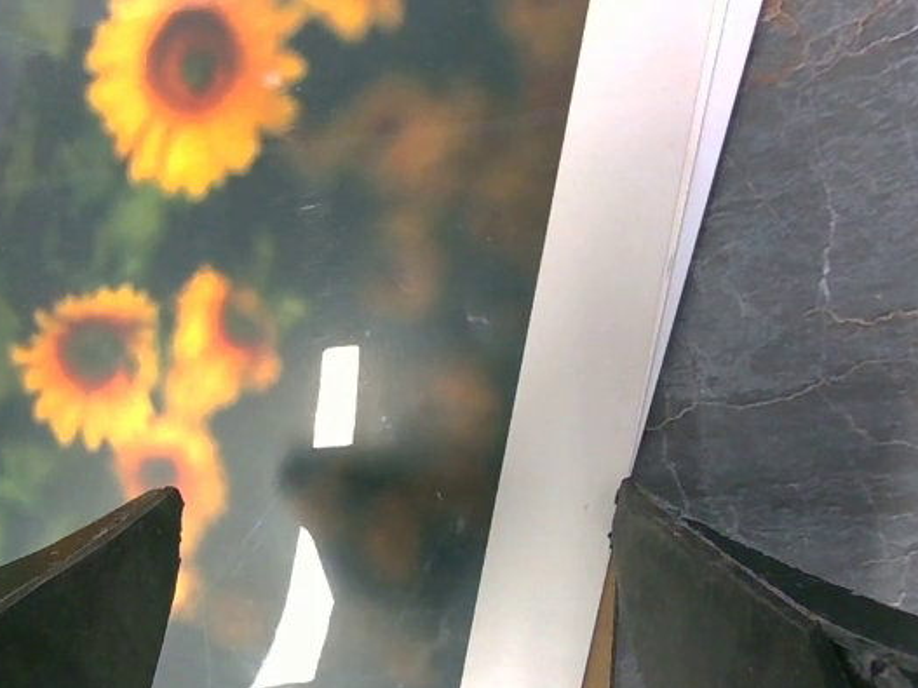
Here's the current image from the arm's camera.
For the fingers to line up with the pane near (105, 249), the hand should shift 72 millimetres to the left.
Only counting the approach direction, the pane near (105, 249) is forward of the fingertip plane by 69 millimetres.
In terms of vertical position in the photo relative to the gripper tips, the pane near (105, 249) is further up.
